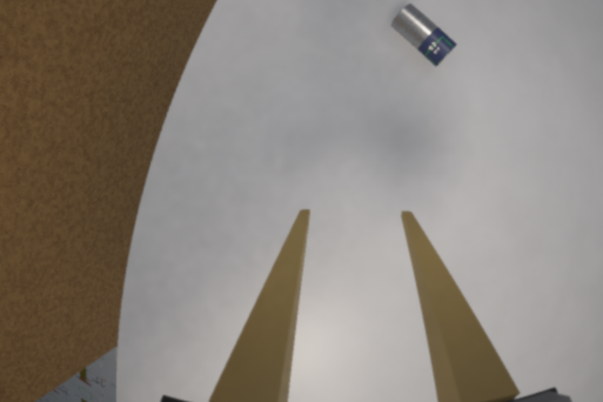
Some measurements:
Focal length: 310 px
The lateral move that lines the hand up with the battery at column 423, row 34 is 5.5 cm right.
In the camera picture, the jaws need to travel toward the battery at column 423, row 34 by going up.
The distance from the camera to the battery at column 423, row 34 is 22.2 cm.
